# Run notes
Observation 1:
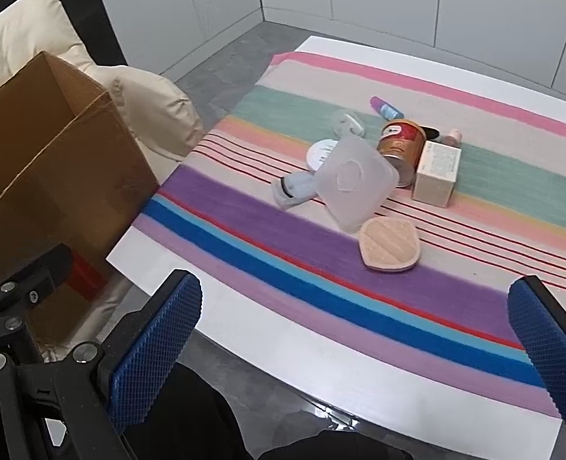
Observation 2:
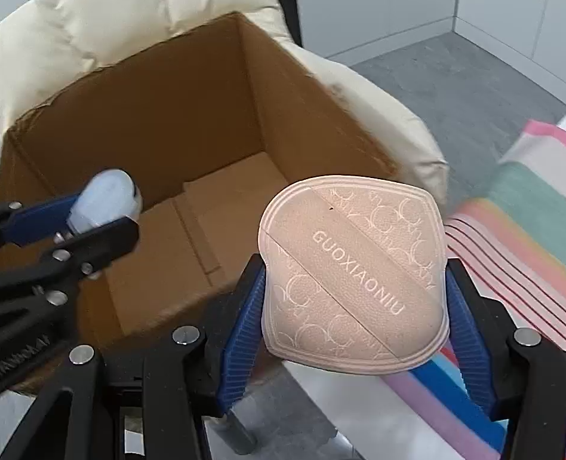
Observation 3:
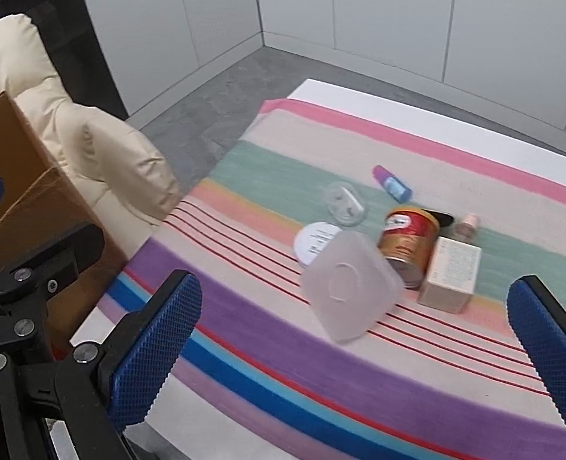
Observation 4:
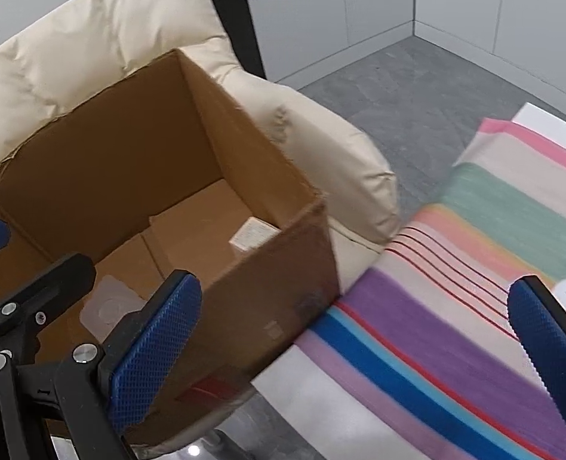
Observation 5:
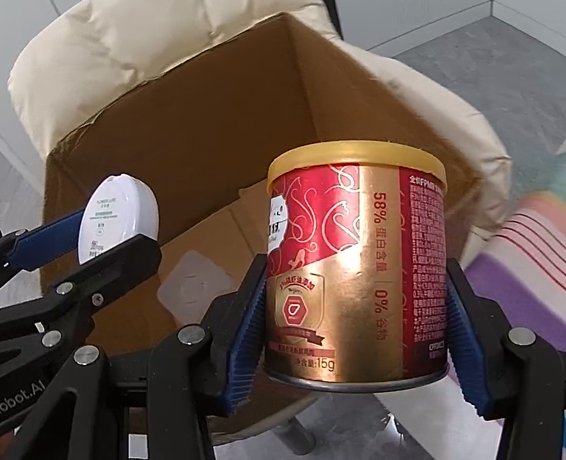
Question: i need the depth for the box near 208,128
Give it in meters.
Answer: about 0.396 m

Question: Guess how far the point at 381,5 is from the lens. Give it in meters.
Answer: about 1.036 m

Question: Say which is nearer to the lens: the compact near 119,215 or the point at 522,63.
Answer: the compact near 119,215

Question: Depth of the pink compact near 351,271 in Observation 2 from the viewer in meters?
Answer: about 0.109 m

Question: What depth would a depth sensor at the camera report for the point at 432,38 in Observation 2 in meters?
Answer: about 1.324 m

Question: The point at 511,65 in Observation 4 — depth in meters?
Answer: about 1.064 m

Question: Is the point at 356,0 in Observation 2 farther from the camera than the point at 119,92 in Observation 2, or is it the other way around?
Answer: the point at 356,0 in Observation 2

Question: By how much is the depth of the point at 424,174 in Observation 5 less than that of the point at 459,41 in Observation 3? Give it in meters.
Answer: 0.864 m

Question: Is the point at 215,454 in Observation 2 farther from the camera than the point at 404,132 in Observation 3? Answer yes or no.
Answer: yes

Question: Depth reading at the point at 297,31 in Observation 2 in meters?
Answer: about 1.081 m

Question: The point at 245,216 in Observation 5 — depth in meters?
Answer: about 0.482 m

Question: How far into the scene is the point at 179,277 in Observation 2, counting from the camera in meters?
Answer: about 0.434 m

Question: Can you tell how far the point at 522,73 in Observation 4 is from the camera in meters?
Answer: about 1.037 m

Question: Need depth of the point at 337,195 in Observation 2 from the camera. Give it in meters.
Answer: about 0.114 m

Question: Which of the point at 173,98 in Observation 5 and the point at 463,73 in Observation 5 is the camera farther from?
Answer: the point at 463,73 in Observation 5

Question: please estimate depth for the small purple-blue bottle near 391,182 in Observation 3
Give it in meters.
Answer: about 0.412 m

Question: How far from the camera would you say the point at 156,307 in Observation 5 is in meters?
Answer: about 0.422 m

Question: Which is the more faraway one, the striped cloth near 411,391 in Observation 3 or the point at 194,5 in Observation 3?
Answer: the point at 194,5 in Observation 3

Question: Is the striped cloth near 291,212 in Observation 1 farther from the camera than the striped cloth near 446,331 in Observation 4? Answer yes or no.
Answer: yes

